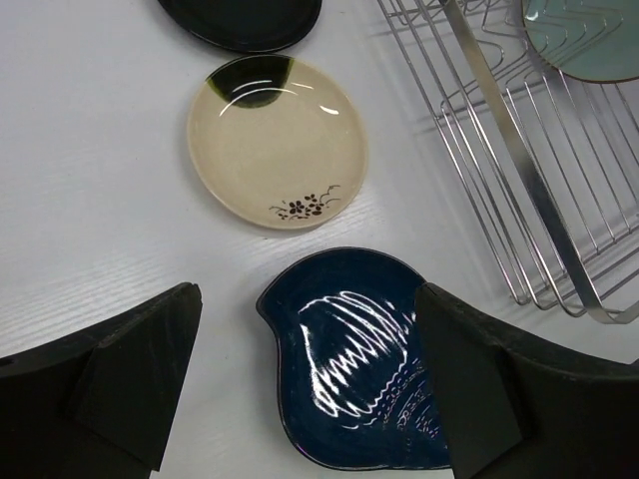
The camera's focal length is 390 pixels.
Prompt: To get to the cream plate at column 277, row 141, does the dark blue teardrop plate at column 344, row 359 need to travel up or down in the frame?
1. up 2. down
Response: 1

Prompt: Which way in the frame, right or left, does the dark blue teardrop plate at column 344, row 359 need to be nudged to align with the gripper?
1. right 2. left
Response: 2

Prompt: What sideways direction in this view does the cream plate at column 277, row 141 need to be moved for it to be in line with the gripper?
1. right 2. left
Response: 1

